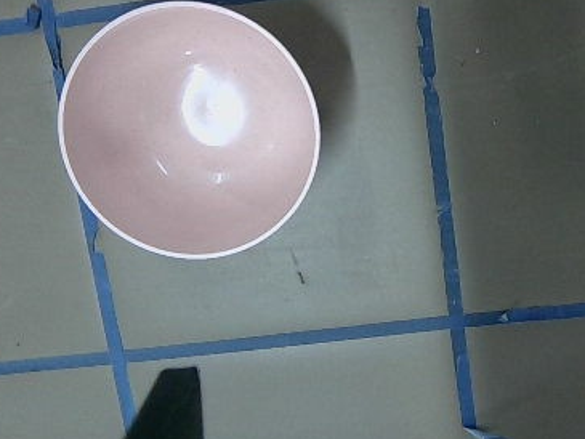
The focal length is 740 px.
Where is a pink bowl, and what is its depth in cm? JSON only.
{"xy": [191, 135], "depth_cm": 48.1}
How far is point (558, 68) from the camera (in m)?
0.473
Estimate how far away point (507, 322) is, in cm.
50.7
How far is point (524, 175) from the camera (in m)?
0.487
